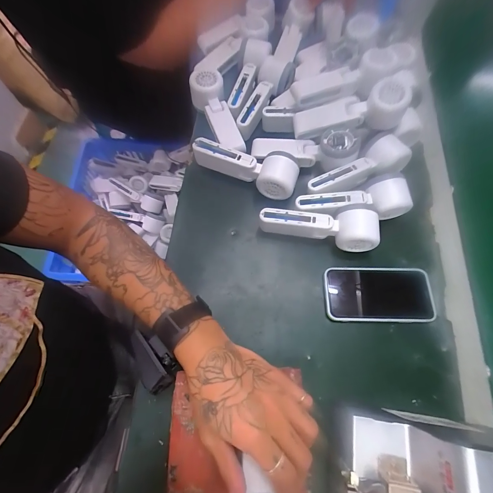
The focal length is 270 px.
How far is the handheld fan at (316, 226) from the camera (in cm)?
38.4
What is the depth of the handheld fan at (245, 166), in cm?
42.5
